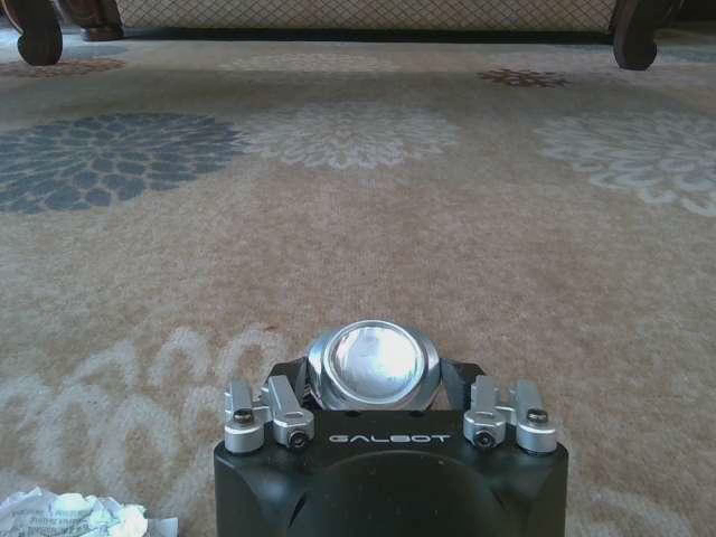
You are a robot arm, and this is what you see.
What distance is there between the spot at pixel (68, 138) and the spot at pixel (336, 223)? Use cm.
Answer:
approximately 46.5 centimeters
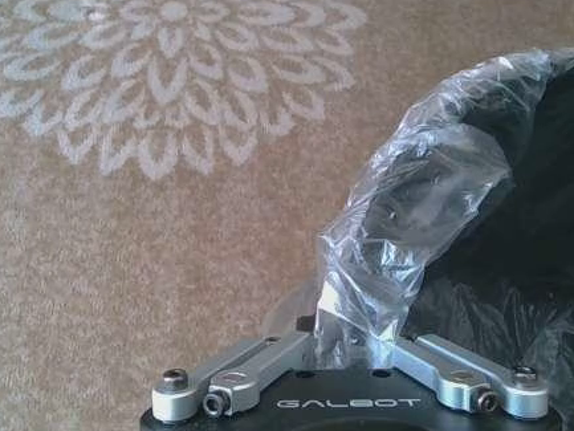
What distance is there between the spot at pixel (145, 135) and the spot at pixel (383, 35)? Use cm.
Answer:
approximately 30.6 centimeters
